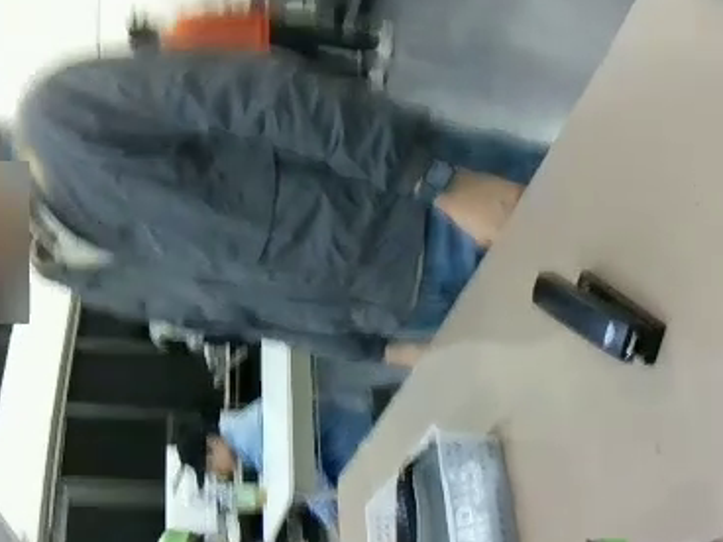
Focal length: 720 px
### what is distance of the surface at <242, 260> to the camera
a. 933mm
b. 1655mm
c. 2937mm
a

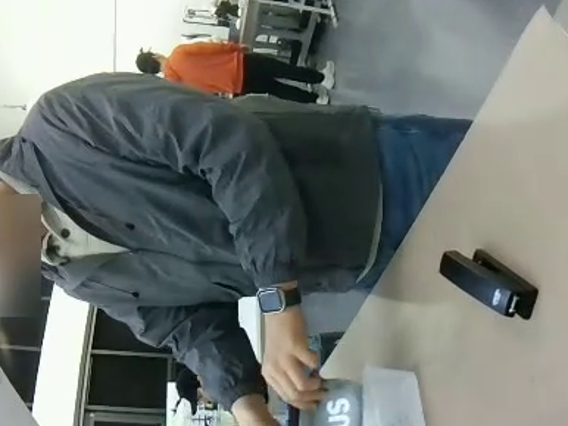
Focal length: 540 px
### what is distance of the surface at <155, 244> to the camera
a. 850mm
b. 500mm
a

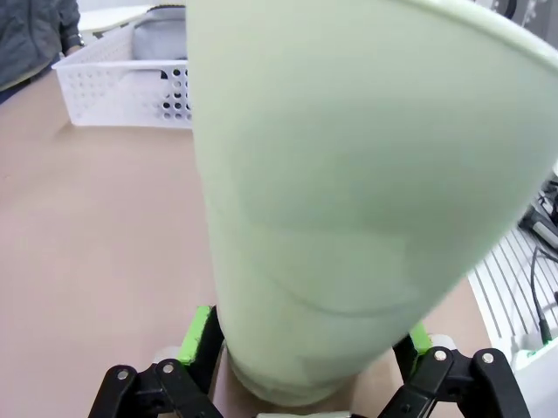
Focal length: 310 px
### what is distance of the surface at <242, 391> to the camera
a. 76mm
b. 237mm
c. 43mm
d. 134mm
d

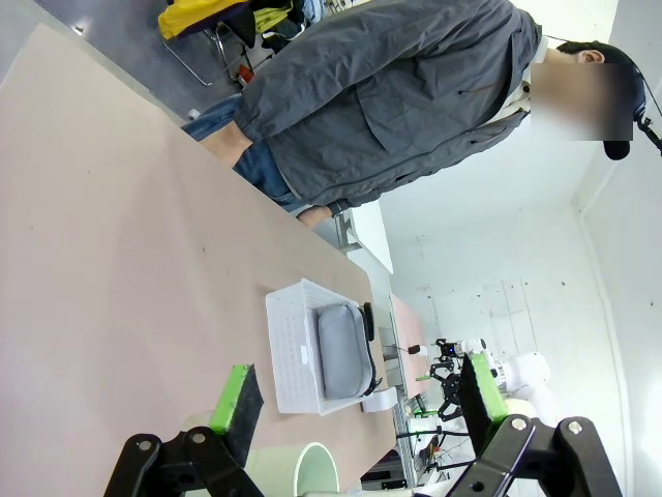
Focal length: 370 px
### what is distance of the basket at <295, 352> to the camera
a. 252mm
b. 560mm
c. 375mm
b

